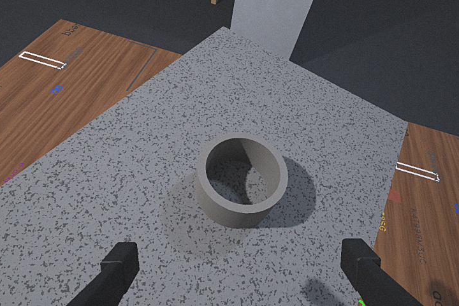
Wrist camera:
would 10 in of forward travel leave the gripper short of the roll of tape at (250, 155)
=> no
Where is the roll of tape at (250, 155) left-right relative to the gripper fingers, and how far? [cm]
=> 1.6 cm right
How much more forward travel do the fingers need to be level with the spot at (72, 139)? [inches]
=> 7.3 in
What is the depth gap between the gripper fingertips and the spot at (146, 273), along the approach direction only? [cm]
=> 10.2 cm
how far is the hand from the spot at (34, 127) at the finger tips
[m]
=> 0.305 m
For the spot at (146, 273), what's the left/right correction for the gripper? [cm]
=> 8.3 cm left
